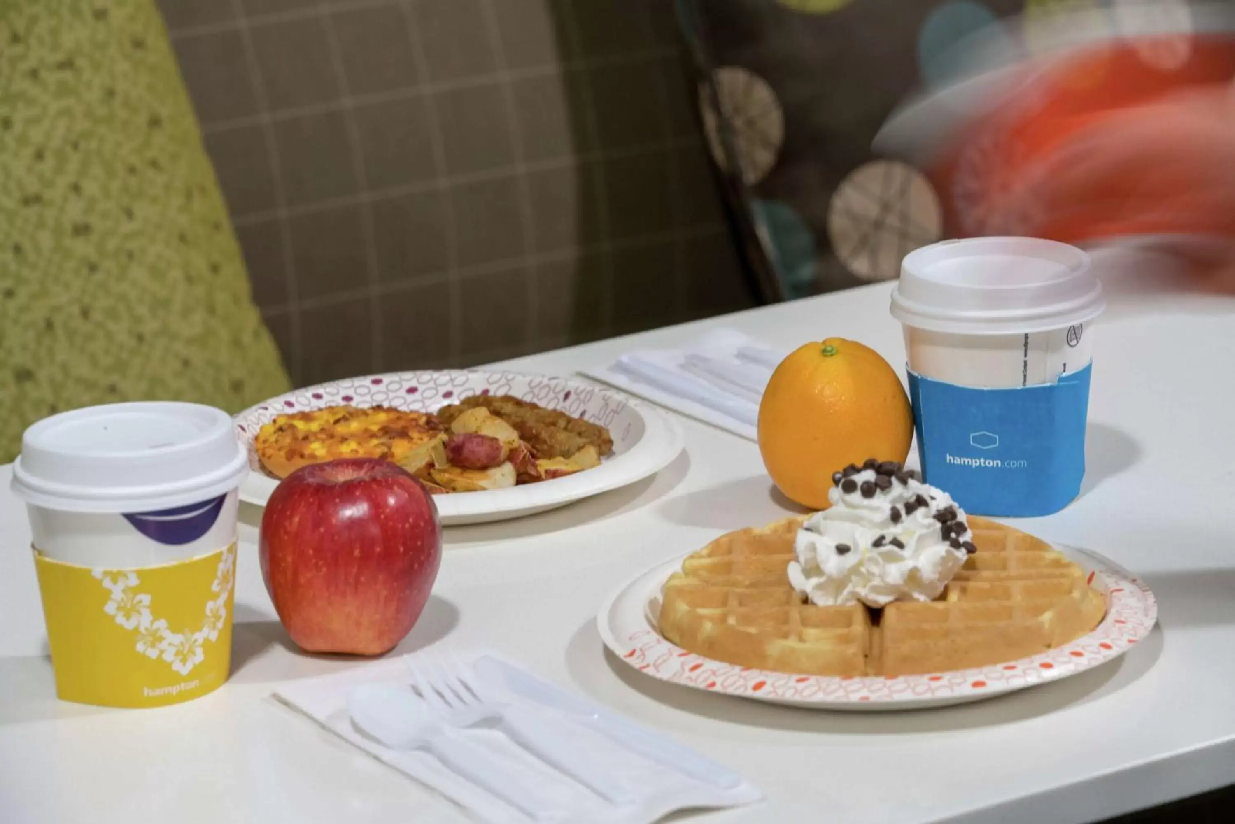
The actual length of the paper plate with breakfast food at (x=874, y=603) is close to 22.2 centimeters.
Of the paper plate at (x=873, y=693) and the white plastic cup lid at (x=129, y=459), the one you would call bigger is the paper plate.
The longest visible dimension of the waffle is 17.5 centimeters.
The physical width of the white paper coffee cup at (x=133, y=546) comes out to 7.9 centimeters.
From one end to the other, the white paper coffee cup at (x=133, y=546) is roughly 11.8 centimeters.
